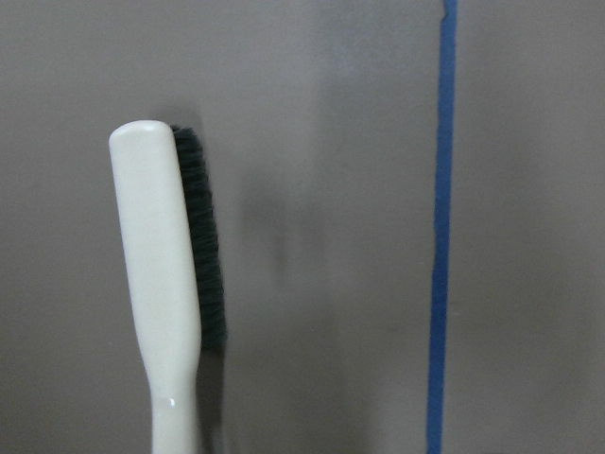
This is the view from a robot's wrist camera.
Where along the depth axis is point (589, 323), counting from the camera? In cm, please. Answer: It's 26.8cm away.
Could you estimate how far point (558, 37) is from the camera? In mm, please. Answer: That's 268mm.
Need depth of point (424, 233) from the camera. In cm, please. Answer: Roughly 28.1cm.
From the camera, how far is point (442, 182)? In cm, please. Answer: 27.9cm or so.
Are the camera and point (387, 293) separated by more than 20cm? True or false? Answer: true
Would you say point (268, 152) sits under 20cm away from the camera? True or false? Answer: false
